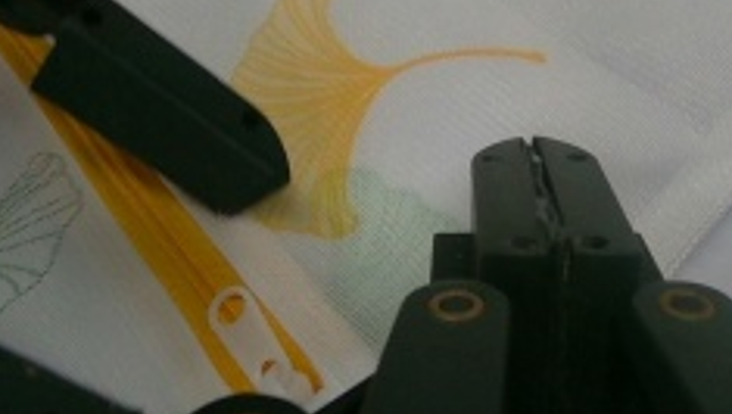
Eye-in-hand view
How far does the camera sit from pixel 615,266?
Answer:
About 69 mm from the camera.
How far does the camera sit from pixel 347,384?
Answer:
About 112 mm from the camera.
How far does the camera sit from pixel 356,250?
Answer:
About 119 mm from the camera.
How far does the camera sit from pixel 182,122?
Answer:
About 113 mm from the camera.
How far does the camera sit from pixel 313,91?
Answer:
About 133 mm from the camera.
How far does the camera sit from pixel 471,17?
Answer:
About 127 mm from the camera.
